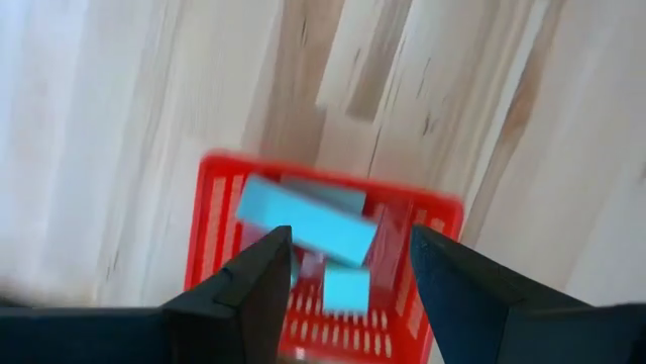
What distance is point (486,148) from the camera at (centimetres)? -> 23.5 centimetres
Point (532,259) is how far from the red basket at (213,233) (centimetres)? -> 23.2 centimetres
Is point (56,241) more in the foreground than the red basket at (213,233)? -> No
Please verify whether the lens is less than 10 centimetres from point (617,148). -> No
